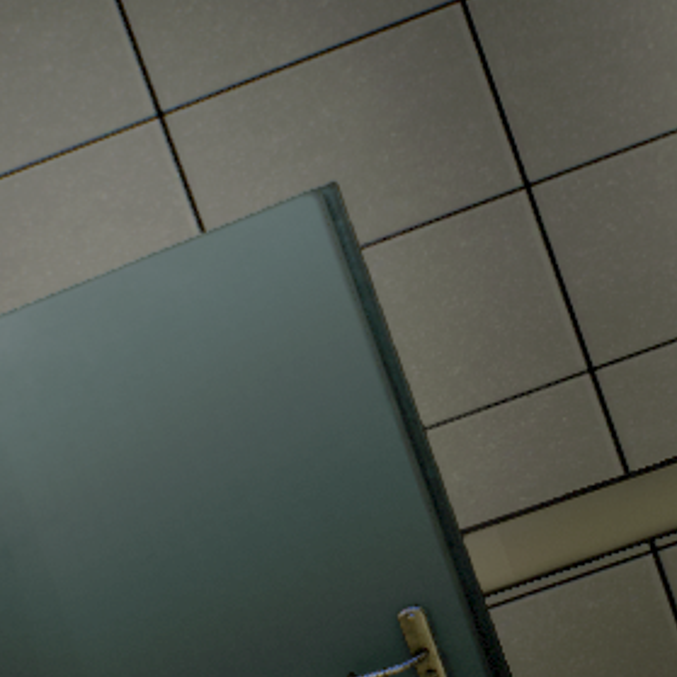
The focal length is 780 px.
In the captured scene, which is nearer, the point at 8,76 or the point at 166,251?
the point at 166,251

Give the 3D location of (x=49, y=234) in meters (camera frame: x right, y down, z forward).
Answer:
(-0.71, -0.25, 2.24)

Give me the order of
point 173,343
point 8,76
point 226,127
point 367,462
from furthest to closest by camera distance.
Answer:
point 8,76, point 226,127, point 173,343, point 367,462

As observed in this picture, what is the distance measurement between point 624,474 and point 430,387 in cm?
54

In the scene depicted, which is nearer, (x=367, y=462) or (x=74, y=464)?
(x=367, y=462)

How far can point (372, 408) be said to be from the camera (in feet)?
5.86

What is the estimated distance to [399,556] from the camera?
1754 millimetres

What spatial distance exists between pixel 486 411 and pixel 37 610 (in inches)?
47.7

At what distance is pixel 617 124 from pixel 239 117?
3.13 ft

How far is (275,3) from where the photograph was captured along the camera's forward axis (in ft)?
6.99

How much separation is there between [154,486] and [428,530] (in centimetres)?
67

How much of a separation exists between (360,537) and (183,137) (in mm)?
1116

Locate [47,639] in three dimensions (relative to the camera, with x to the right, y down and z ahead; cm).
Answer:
(-70, 75, 203)

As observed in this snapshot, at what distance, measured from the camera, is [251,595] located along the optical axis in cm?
186

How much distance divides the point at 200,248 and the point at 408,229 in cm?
50

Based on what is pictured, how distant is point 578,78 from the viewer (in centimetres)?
193

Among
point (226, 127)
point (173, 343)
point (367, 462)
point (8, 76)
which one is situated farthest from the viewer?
point (8, 76)

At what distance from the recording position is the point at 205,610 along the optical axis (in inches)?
74.8

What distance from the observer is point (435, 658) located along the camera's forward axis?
67.0 inches

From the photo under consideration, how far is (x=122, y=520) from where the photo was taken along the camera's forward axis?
197 centimetres

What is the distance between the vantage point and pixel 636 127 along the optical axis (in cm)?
189

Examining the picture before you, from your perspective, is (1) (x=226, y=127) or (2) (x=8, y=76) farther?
(2) (x=8, y=76)

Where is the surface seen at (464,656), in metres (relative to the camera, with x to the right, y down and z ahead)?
(0.29, 0.73, 1.70)
